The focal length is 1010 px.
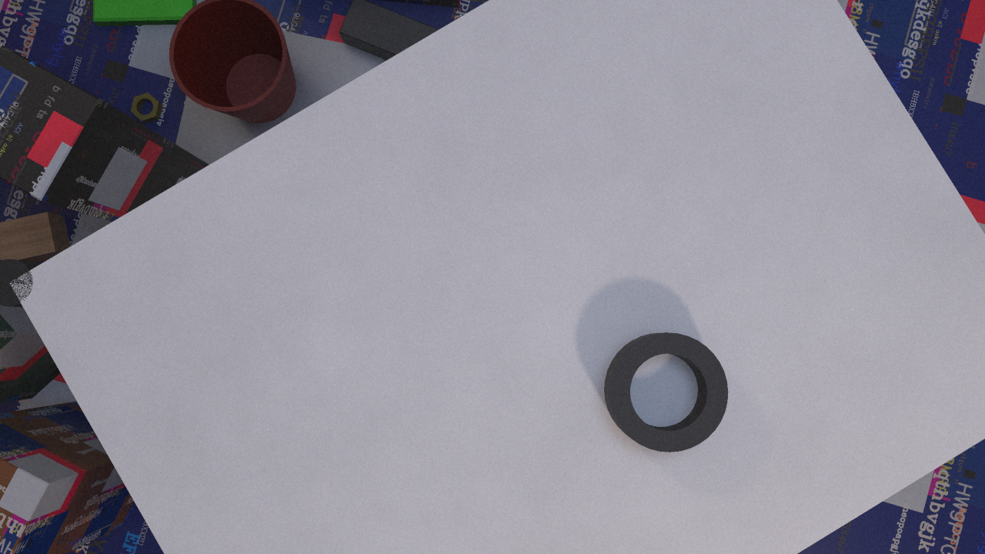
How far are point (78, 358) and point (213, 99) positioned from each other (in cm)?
33.1

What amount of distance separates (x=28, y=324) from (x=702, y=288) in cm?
44.6

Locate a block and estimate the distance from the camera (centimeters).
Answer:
(381, 29), 74.6 centimeters

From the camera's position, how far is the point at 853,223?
17.39 inches

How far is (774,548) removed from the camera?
0.434m

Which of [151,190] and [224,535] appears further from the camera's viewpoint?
[151,190]

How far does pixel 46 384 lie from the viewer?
0.757 m

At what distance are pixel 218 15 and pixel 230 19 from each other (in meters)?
0.011

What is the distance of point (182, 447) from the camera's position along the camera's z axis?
17.18 inches

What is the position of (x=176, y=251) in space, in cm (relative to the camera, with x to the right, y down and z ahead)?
(-13.8, -1.1, 44.1)

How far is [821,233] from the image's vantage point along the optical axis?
442mm

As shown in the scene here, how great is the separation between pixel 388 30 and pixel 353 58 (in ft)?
0.143

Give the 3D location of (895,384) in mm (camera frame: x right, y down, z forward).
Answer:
(175, 47, 438)

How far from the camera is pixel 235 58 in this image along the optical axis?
30.08 inches

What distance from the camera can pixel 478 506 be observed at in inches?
17.12

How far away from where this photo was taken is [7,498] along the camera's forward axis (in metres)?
0.560

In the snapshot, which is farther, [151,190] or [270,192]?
[151,190]
